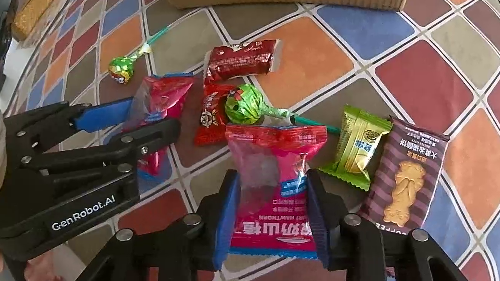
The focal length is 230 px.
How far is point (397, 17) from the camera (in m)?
0.17
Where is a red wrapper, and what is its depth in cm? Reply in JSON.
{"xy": [259, 57], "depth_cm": 15.4}
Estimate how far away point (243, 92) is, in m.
0.14
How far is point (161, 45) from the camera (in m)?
0.20
